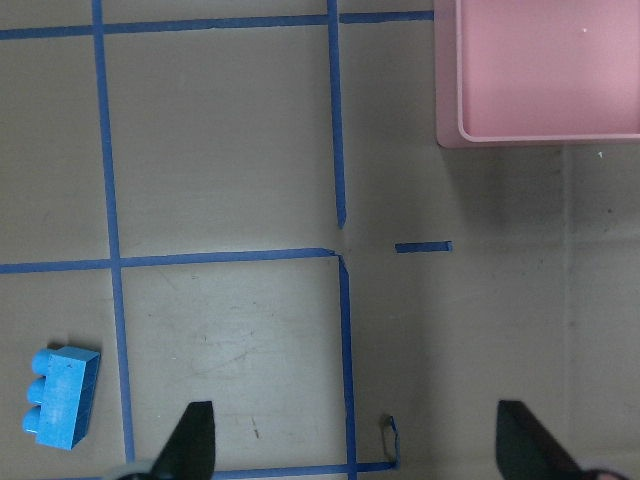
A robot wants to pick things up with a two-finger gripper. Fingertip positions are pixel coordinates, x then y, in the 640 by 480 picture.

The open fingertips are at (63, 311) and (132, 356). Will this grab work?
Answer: No

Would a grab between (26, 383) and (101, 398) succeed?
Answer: Yes

